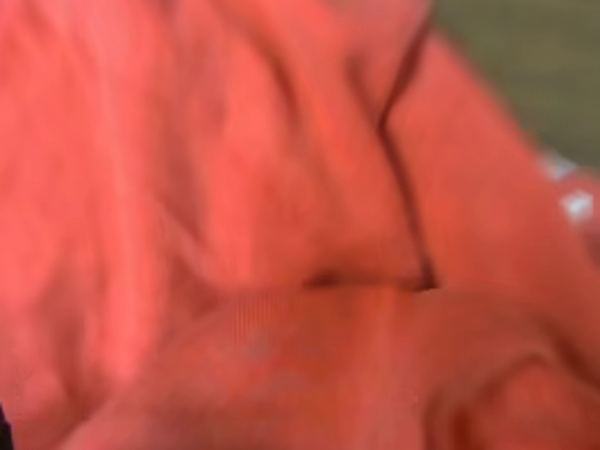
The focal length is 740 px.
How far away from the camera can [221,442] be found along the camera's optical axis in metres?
0.176

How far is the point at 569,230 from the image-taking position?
175mm

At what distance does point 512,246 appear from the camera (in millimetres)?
176

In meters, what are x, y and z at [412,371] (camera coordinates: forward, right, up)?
(0.174, 0.027, -0.034)

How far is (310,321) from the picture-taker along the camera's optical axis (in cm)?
17.7

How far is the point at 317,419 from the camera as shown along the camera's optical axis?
175 mm

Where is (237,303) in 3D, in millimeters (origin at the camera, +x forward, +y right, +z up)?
(177, -14, -18)

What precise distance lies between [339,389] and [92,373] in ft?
0.191

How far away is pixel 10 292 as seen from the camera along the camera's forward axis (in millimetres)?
182

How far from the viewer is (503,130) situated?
6.92 inches

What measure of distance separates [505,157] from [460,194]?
0.014 meters

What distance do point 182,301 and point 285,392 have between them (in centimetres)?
3.2

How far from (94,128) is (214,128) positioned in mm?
29

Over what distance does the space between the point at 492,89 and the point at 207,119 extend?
0.069m

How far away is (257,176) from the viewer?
0.574 ft

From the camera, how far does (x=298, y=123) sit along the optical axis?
6.81 inches

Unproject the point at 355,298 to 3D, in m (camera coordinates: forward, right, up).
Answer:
(0.177, 0.014, -0.017)
